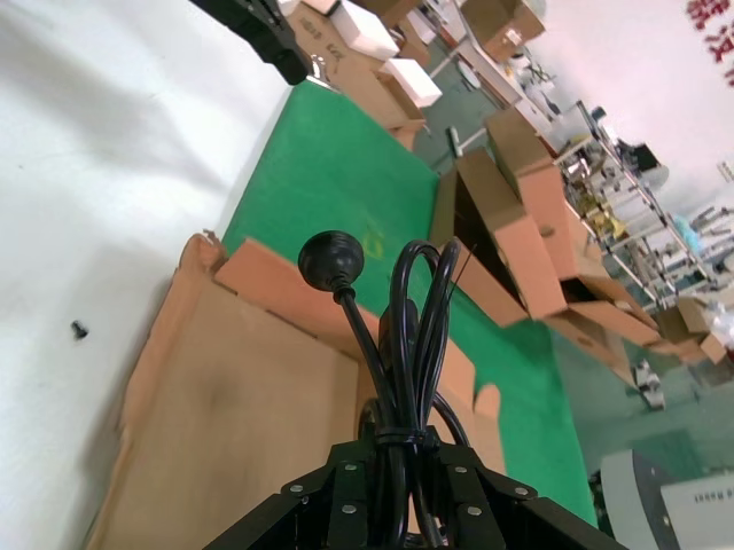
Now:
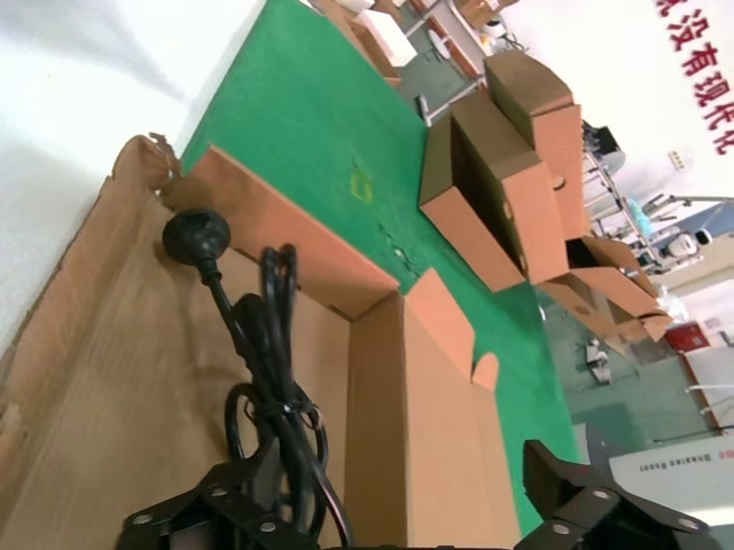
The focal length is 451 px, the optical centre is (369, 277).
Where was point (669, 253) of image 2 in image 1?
[724, 269]
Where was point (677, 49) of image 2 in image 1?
[717, 60]
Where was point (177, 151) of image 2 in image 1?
[220, 237]
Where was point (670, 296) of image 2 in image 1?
[729, 314]
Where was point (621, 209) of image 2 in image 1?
[665, 226]
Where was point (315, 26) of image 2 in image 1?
[334, 105]
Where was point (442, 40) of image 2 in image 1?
[472, 71]
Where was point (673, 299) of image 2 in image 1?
[732, 318]
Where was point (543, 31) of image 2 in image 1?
[572, 54]
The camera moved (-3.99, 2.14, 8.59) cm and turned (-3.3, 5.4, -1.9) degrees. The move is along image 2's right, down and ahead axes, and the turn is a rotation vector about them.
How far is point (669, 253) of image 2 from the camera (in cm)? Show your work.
Match in image 1: (724, 269)
Lens distortion: small
Without the rotation = (724, 269) rotated by (3.3, -5.4, 1.9) degrees = (661, 255)
Shift in x = 661 − 669 = -8 px, too small to triangulate
Estimated depth ≈ 525.2 cm
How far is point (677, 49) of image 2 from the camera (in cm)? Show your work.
Match in image 1: (717, 60)
Lens distortion: small
Without the rotation = (717, 60) rotated by (3.3, -5.4, 1.9) degrees = (669, 53)
Shift in x = 669 − 677 = -8 px, too small to triangulate
Estimated depth ≈ 466.0 cm
